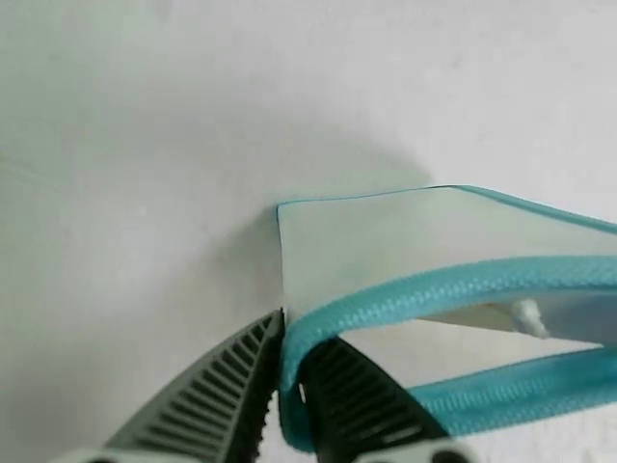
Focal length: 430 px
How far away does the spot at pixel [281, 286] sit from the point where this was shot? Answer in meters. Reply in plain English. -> It's roughly 0.289 meters from the lens.
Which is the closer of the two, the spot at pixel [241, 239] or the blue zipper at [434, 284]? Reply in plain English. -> The blue zipper at [434, 284] is closer.
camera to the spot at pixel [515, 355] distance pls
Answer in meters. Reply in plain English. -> Maybe 0.298 meters.
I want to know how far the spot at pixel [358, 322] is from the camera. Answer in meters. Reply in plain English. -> 0.113 meters, roughly.
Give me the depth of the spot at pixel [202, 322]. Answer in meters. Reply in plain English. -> Looks like 0.283 meters.
